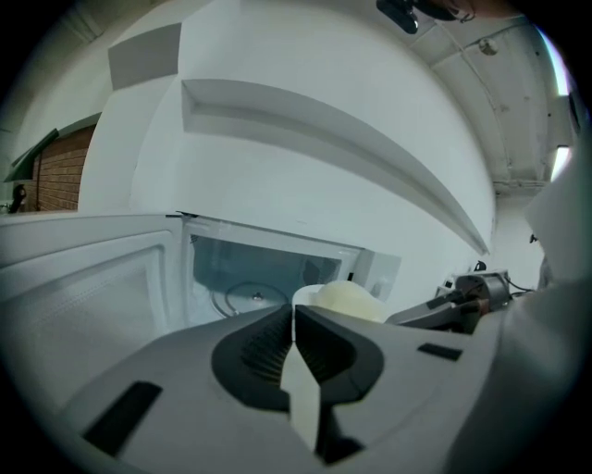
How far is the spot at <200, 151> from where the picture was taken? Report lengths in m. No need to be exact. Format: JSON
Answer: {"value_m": 0.44}
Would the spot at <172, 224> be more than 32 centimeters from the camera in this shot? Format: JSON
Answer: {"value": false}
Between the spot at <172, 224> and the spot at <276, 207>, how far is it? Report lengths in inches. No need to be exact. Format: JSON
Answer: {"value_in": 16}
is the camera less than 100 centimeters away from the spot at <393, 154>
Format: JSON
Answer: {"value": true}
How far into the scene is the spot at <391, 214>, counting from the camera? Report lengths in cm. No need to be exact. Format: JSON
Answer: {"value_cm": 69}
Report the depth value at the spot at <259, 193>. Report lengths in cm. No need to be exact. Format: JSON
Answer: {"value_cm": 53}
